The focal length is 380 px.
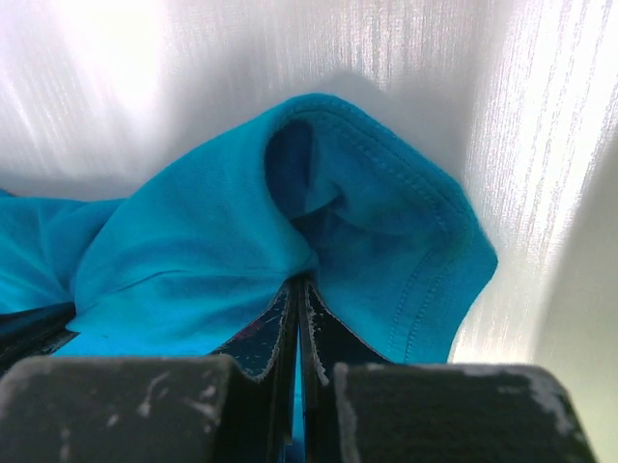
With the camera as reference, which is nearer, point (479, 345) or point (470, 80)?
point (470, 80)

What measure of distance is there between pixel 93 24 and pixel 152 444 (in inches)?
5.68

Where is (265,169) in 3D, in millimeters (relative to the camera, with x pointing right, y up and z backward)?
(-13, 20, -116)

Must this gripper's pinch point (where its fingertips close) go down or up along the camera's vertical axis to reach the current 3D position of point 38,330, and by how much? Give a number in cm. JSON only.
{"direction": "down", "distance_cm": 2.1}

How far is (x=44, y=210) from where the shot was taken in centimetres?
16.8

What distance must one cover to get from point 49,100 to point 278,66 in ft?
0.342

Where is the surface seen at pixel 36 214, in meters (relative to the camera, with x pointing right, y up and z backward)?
(-0.124, 0.009, -0.170)

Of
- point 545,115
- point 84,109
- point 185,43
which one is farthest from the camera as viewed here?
point 84,109

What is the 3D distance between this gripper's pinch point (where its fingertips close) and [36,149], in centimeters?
13.5

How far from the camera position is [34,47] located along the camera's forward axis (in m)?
0.141

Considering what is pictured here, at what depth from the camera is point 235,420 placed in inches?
1.28

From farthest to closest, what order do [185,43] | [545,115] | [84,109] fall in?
[84,109] → [185,43] → [545,115]

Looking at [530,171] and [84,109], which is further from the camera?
[84,109]

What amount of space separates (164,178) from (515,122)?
0.356 ft

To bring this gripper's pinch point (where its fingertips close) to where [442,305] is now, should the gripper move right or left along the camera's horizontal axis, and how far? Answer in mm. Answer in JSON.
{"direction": "right", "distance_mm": 49}

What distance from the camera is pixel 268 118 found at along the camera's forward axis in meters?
0.107

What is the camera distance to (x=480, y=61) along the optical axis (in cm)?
9.2

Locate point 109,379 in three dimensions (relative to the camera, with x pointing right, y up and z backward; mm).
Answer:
(-17, -13, -33)

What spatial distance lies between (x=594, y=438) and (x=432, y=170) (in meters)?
0.121

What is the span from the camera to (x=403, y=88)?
0.102 m

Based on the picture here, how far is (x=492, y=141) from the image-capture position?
0.100 m

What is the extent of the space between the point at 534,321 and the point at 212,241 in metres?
0.111

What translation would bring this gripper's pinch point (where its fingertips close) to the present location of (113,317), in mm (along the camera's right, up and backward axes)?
(-79, -15, -10)

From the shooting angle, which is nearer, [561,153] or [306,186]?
[561,153]

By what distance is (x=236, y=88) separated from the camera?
0.120m

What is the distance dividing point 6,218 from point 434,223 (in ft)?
0.626

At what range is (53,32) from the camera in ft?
0.439
